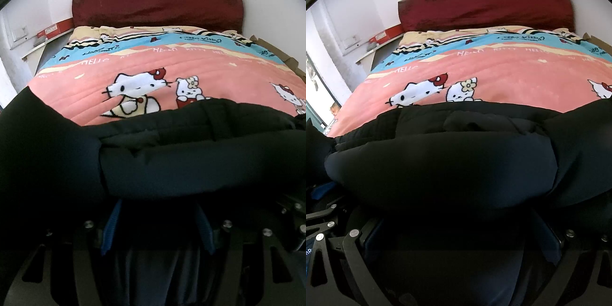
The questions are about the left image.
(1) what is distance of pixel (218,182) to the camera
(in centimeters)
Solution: 8.6 cm.
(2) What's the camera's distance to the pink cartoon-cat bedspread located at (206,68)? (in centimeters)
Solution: 36.3 cm.
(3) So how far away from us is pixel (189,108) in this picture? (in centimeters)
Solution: 12.5 cm.
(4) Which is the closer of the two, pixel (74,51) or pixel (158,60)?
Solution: Pixel (158,60).
